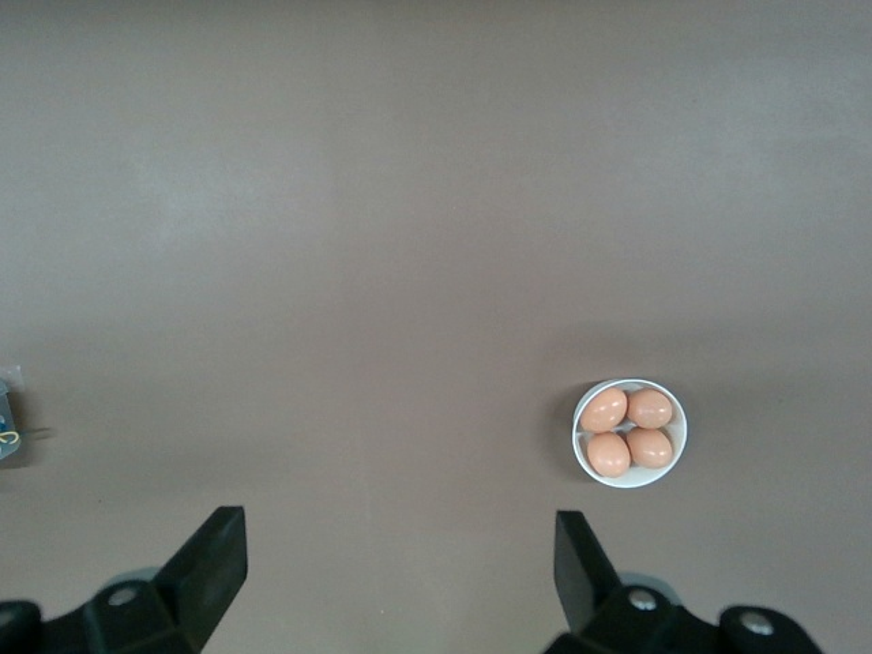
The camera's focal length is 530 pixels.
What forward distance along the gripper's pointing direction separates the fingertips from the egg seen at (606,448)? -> 14.6in.
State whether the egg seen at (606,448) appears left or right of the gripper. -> Right.
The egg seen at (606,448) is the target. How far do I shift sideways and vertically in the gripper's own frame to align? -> Right: 7.4in / down: 4.3in.
